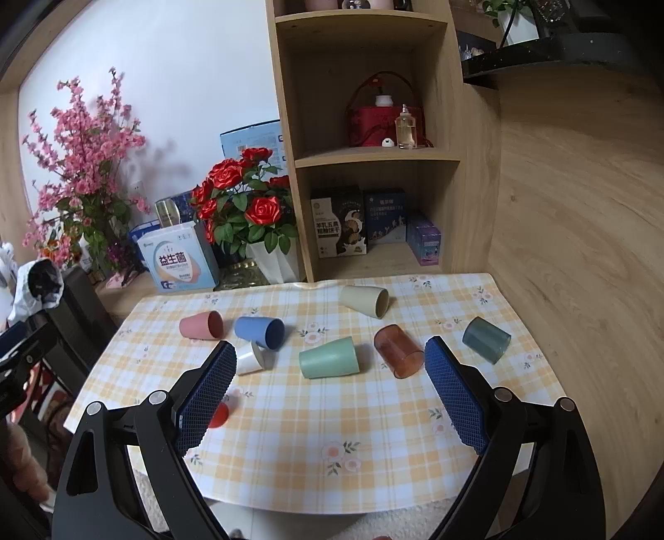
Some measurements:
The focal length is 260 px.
Placing a thin print of this photo face up on a lightbox and looking down, which side would the grey-teal translucent cup near (485, 338) appear on: left or right? right
Splitting the image down the middle and listing items per half, on which half's list, right or left, does the grey-teal translucent cup near (485, 338) not appear? left
If a person described the pink cup near (206, 325) as being to the left of the green cup near (335, 359) here, did they make an error? no
